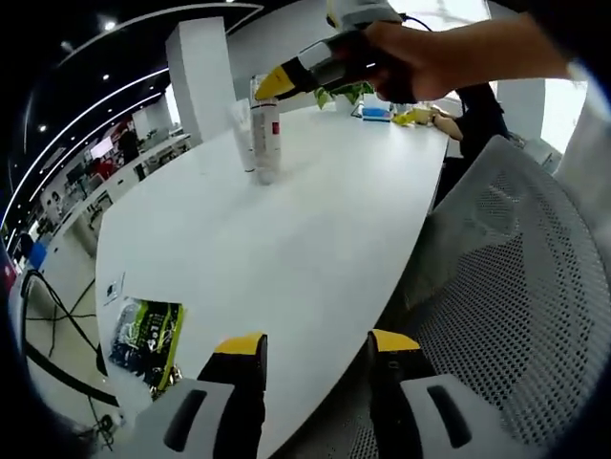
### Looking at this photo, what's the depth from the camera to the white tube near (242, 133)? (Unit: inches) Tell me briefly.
The camera is 13.1 in from the white tube near (242, 133).

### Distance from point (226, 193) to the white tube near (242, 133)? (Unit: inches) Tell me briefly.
roughly 5.3 in

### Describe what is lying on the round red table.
The table is white rather than red, and a black and green packet is lying on it.

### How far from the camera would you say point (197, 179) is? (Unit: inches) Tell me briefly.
I'd say 19.8 in.

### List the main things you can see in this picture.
There is a white table with a white bottle and a black and green packet on it, a grey mesh chair, gripper jaws with yellow tips, and a person's arm holding a tool.

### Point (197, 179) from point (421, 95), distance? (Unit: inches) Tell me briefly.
approx 22.9 in

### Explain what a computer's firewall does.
A firewall monitors network traffic and blocks connections that its rules don't allow.

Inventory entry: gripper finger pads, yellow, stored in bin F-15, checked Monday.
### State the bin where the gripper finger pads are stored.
The gripper finger pads are stored in bin F-15.

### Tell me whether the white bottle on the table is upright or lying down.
Upright

